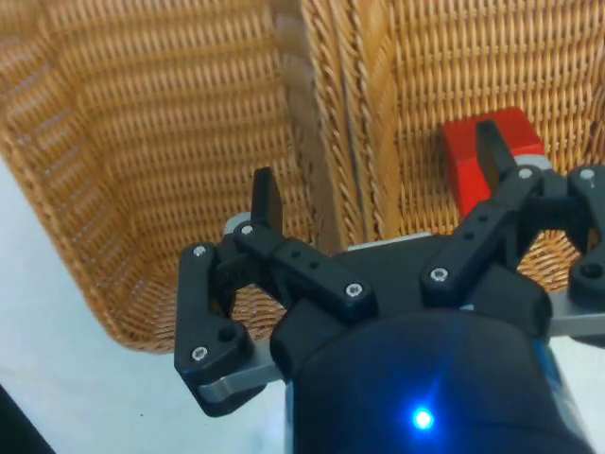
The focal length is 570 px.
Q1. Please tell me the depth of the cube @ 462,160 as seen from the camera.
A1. Estimated at 33.8 centimetres.

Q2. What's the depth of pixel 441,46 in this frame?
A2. Approximately 34.3 centimetres.

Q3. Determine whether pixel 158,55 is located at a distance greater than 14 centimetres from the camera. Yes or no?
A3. Yes

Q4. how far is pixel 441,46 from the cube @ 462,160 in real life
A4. Best guess: 6.9 centimetres.

